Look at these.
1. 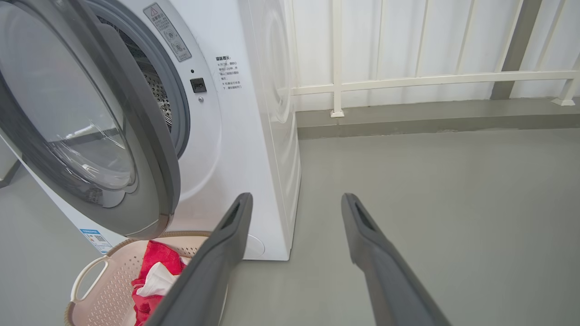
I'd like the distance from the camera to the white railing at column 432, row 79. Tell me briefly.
That's 114.8 centimeters.

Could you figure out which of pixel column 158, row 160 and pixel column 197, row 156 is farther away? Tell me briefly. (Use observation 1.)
It's pixel column 197, row 156.

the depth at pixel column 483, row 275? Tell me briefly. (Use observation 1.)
It's about 48.0 centimeters away.

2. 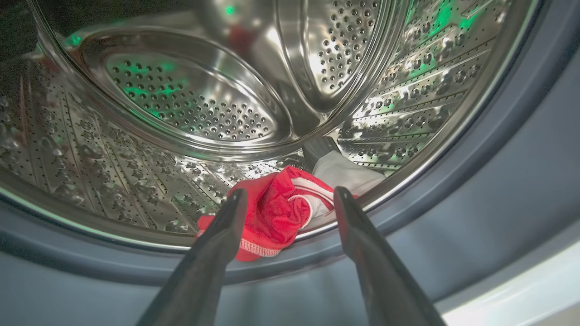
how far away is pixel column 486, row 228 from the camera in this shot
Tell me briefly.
Somewhere near 13.1 centimeters.

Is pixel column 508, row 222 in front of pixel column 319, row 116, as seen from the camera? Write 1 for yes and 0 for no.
1

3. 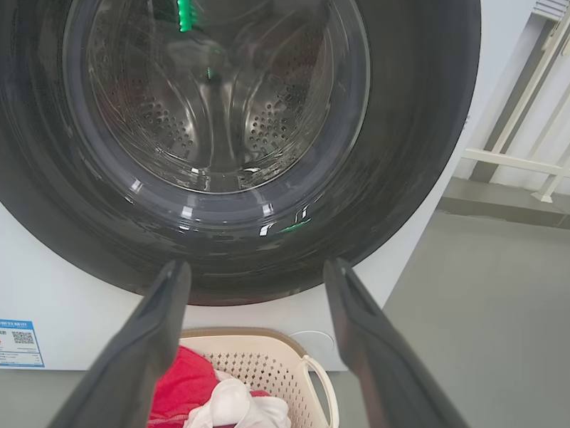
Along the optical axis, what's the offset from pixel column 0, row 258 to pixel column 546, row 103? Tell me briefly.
About 90.3 centimeters further away.

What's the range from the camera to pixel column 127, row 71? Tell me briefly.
Estimated at 35.4 centimeters.

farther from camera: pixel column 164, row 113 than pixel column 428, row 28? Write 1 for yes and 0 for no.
1

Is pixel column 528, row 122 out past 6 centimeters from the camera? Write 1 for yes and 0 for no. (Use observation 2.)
1

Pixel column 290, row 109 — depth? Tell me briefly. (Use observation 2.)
About 40.0 centimeters from the camera.

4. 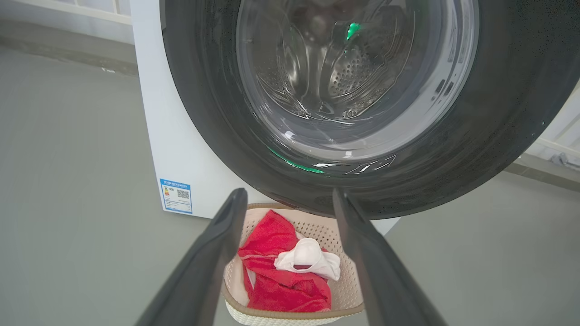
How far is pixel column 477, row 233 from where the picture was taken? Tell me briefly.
Depth: 87.6 centimeters.

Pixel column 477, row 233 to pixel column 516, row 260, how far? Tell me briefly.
Roughly 16.9 centimeters.

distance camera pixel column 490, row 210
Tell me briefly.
103.5 centimeters, roughly.

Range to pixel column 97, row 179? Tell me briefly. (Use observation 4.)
About 53.7 centimeters.

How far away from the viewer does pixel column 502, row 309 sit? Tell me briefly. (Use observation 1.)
I'd say 41.3 centimeters.

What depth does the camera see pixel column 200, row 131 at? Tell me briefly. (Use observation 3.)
Its depth is about 41.0 centimeters.

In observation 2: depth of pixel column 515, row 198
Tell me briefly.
Around 12.6 centimeters.

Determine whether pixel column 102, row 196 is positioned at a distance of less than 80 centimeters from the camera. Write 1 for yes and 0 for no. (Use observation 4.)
1

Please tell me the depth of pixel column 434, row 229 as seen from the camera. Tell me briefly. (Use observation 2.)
Approximately 15.1 centimeters.

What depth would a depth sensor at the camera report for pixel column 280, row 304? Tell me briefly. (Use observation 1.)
Roughly 48.5 centimeters.

